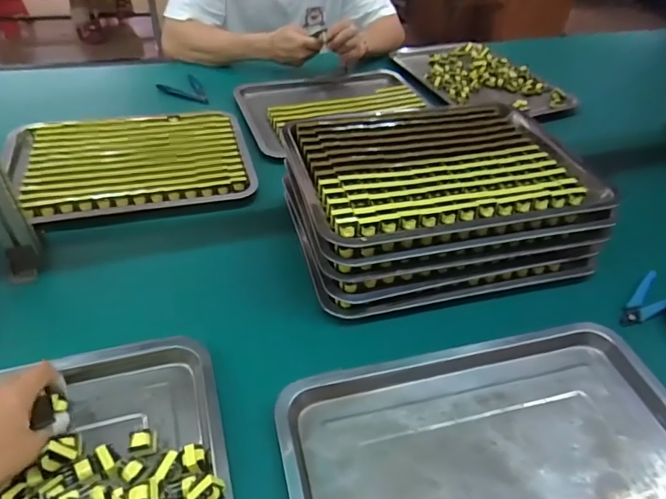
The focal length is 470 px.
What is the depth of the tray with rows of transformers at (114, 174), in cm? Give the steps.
Edge pixels: (9, 177), (247, 147)
Physical span ≈ 40.3 cm
Span in the image = √((247 − 9)² + (177 − 147)²) = 240 px
Depth = focal length × physical span ÷ span in the image = 470 × 40.3 ÷ 240 = 78.9 cm
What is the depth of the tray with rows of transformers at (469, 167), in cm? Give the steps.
Edge pixels: (319, 234), (610, 189)
Physical span ≈ 40.9 cm
Span in the image = √((610 − 319)² + (234 − 189)²) = 294 px
Depth = focal length × physical span ÷ span in the image = 470 × 40.9 ÷ 294 = 65.4 cm
